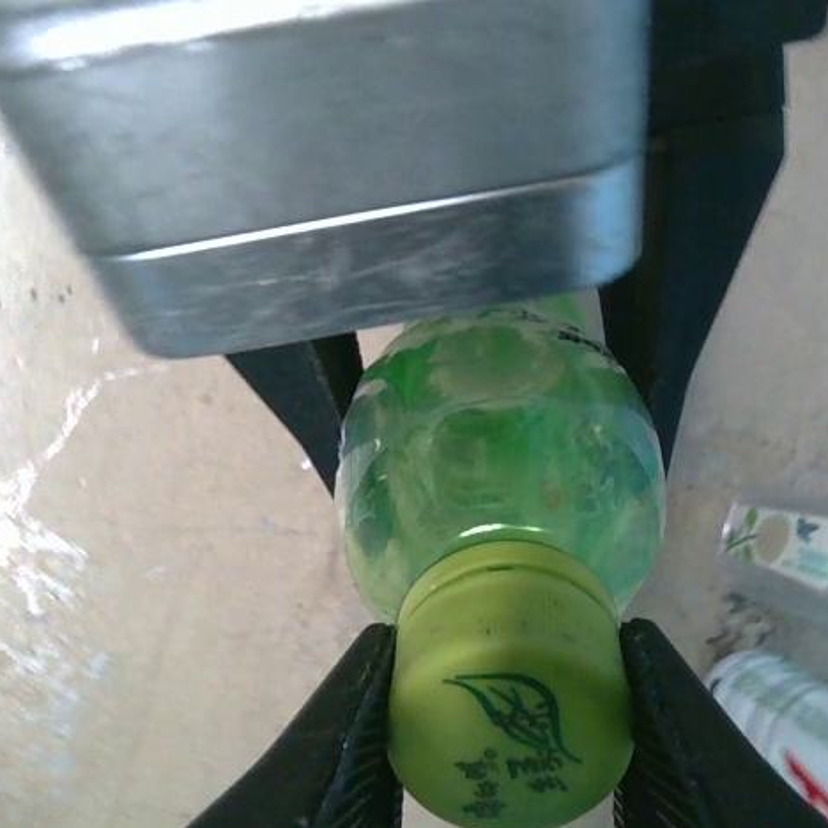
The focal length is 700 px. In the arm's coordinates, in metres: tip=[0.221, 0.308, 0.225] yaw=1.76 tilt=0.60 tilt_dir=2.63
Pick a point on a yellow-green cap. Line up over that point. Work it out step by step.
Yellow-green cap: pixel (510, 726)
Going straight down, the gripper lands at: (511, 656)
Gap right in the picture ≈ -0.008 m
Gap up in the picture ≈ 0.001 m
Picture right, in the arm's axes = (cos(yaw), sin(yaw)) = (cos(1.76), sin(1.76)) = (-0.188, 0.982)
Picture up, in the arm's axes = (-sin(yaw), cos(yaw)) = (-0.982, -0.188)
Move = gap right × picture right + gap up × picture up = -0.008 × (-0.188, 0.982) + 0.001 × (-0.982, -0.188) = (0.001, -0.008) m
Target = tip + move = (0.221, 0.308) + (0.001, -0.008) = (0.222, 0.300) m
Length of the move = √(0.001² + (-0.008)²) = 0.008 m
Lined up already (within 0.02 m)? 0.008 < 0.02, so yes
